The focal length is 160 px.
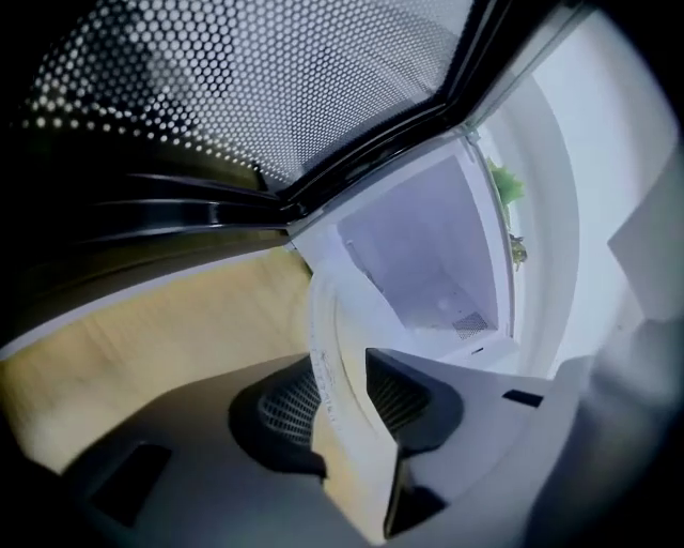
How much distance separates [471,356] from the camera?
23.7cm

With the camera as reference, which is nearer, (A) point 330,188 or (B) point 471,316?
(A) point 330,188

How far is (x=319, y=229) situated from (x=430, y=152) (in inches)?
5.76

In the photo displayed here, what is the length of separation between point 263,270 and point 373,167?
5.37 inches

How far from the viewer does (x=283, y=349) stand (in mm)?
140

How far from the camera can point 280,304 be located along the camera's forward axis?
157mm

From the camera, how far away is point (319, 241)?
0.620 ft

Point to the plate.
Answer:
(342, 354)

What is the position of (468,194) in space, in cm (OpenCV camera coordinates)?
(14.6, -9.3, 14.8)

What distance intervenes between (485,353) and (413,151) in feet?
1.147

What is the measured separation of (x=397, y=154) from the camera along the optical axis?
103 mm

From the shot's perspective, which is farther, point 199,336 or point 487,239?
point 487,239

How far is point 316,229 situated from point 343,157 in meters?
0.088

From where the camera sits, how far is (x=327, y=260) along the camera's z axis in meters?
0.203

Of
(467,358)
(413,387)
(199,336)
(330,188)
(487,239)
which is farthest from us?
(467,358)

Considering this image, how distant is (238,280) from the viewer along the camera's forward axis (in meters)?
0.125

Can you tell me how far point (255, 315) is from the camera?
0.421 ft

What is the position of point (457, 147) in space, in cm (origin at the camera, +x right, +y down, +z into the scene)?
(12.1, -13.3, 12.1)
